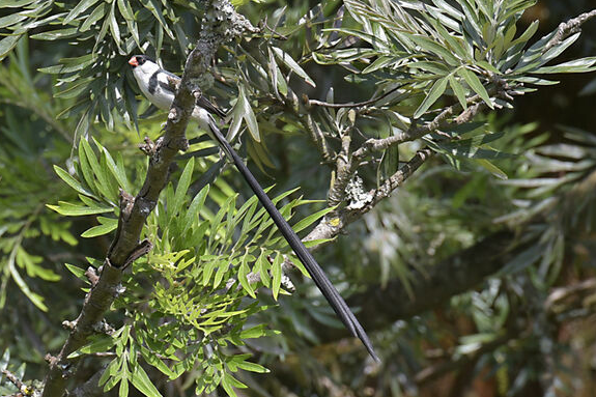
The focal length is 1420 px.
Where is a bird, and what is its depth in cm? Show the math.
Position in the image: (204, 118)
Endpoints: (141, 55), (378, 360)
Size in the image = sqrt((378 - 141)^2 + (360 - 55)^2) = 386 px
Physical size ≈ 30.0 cm
Depth = focal length * physical size / size in the image = 1420 * 30.0 / 386 = 110.4 cm
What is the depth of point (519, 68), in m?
1.034
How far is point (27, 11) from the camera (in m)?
1.060
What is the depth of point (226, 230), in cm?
109.0
